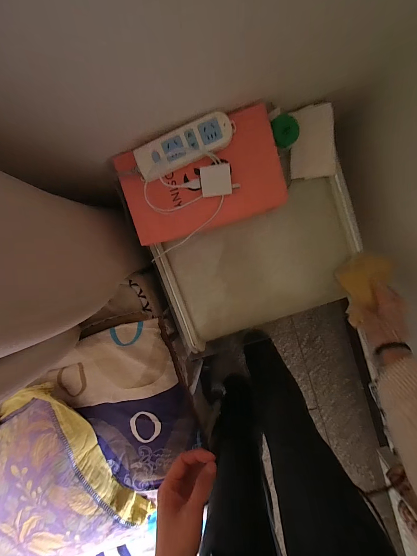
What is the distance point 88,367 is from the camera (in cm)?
56.1

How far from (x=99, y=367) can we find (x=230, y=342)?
2.080 ft

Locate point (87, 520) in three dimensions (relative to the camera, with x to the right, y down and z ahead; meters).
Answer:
(-0.259, 0.519, 0.542)

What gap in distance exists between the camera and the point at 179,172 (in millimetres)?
458

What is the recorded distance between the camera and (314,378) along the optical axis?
106.5cm

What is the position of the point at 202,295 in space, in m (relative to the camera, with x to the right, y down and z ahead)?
(-0.015, 0.042, 0.623)

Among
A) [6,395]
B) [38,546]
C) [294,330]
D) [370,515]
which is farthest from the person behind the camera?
[294,330]

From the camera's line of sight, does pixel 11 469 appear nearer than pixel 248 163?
No

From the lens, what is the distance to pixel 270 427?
23.34 inches

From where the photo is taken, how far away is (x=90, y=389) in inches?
22.45

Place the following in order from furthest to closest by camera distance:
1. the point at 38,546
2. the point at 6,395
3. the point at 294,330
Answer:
the point at 294,330 > the point at 38,546 > the point at 6,395

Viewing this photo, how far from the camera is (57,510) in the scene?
20.80 inches

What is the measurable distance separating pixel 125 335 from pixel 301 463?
0.456 meters

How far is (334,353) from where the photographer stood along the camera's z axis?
3.397ft

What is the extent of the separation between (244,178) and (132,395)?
0.518 metres

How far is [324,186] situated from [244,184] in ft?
0.615

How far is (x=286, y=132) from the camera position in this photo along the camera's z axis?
45.0cm

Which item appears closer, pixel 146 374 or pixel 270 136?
pixel 270 136

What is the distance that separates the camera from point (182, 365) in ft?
2.046

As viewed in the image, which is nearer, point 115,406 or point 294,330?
point 115,406

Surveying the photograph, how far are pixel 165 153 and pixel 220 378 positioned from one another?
88.3cm

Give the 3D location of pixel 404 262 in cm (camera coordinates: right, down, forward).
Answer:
(46.2, -3.6, 59.8)

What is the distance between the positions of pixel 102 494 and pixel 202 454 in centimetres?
44.1
